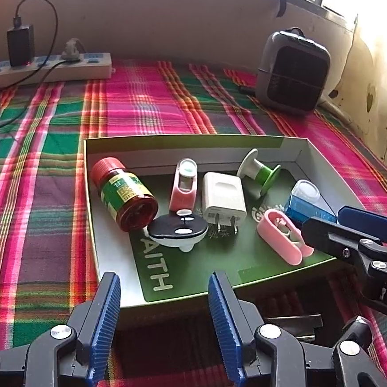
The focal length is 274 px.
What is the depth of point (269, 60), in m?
0.358
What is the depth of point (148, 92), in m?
0.377
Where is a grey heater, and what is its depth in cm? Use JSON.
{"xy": [292, 73], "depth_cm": 35.8}
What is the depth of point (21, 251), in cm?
17.4
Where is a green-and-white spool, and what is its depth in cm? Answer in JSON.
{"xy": [259, 173], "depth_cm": 23.4}
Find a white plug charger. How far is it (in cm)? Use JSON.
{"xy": [223, 198], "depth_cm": 20.8}
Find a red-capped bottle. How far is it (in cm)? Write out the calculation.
Position in the image: (125, 198)
Opposite edges: (105, 206), (139, 180)
Span in pixels = √((139 − 105)² + (206 − 180)²) = 43 px
Real span ≈ 2.9 cm
Depth = focal length × real span ÷ span in pixels = 274 × 2.9 ÷ 43 = 18.5 cm
